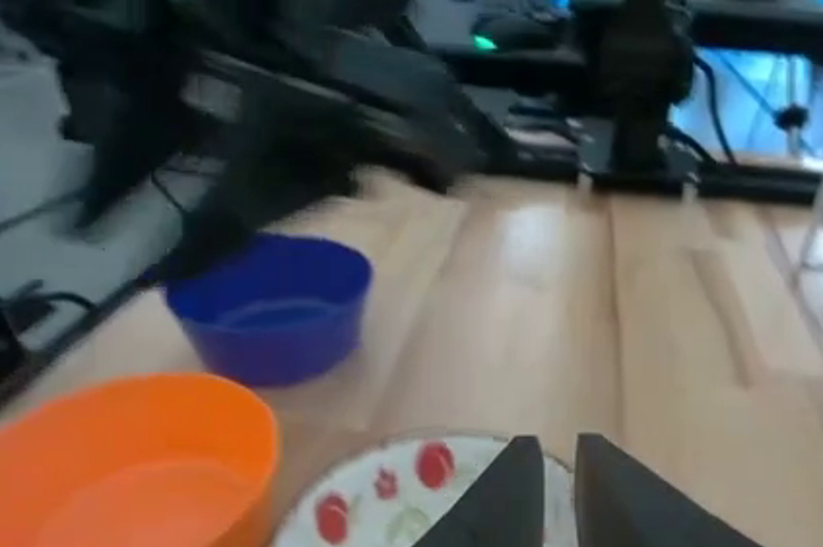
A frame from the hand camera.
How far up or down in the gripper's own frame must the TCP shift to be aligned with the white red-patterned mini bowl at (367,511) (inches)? 3.4in down.
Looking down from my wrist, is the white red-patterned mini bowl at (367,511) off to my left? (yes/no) Yes.
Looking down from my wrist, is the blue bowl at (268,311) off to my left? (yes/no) Yes.
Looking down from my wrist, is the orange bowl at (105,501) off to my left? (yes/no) Yes.
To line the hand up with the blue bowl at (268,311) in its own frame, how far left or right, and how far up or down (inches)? 6.7in left, then 2.6in down.
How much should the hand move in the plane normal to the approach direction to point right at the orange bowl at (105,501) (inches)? 7.5in left, then 4.1in down.
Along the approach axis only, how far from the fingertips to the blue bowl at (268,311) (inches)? 12.2in.
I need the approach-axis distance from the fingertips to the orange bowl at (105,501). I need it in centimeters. 14.5cm.
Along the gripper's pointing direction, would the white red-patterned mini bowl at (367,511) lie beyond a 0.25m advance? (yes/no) No.
